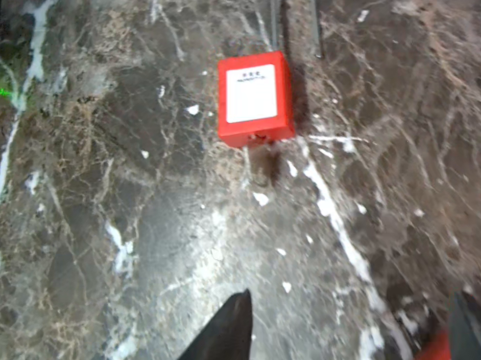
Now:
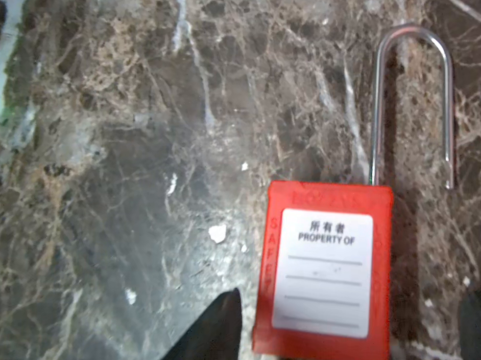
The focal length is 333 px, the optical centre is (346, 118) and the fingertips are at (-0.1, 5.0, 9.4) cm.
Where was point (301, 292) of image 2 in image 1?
[240, 105]
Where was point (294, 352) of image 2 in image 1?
[241, 132]
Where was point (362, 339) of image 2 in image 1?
[274, 116]
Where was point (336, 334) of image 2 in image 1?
[261, 118]
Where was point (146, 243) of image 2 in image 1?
[150, 124]
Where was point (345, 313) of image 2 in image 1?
[264, 109]
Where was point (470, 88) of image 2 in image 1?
[327, 9]
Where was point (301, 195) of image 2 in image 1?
[235, 63]
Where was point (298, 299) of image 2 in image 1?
[239, 109]
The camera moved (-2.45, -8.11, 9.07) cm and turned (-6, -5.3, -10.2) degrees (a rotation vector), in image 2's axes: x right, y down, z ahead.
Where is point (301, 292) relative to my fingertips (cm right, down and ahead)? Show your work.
Same point in image 1: (240, 105)
Lens distortion: small
Without the rotation = (240, 105) rotated by (6, 5.3, 10.2) degrees = (279, 55)
Disparity in y = 55 - 292 = -237 px
Pixels from centre = 55 - 118 = -63 px
Depth = (focal length * move down - pixels from centre * move ahead) / disparity = (333 * (-8.11) - (-63) * 9.07) / (-237) = (-2700.63 - (-571.41)) / (-237) = -2129.22 / (-237) = 9.0 cm
Right of the camera ~ -1.2 cm
Down from the camera ~ 4.4 cm
Offset = (right, down, depth) - fingertips = (-1.2, 4.4, 9.0) - (-0.1, 5.0, 9.4) = (-1.1, -0.6, -0.4) cm
Would closing now pinch that exact spot? yes
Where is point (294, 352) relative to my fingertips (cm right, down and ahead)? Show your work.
Same point in image 1: (241, 132)
Lens distortion: small
Without the rotation = (241, 132) rotated by (6, 5.3, 10.2) degrees = (276, 82)
Disparity in y = 82 - 352 = -270 px
Pixels from centre = 82 - 118 = -36 px
Depth = (focal length * move down - pixels from centre * move ahead) / disparity = (333 * (-8.11) - (-36) * 9.07) / (-270) = (-2700.63 - (-326.52)) / (-270) = -2374.11 / (-270) = 8.8 cm
Right of the camera ~ -1.4 cm
Down from the camera ~ 5.8 cm
Offset = (right, down, depth) - fingertips = (-1.4, 5.8, 8.8) - (-0.1, 5.0, 9.4) = (-1.3, 0.8, -0.6) cm
Would closing now pinch that exact spot? yes
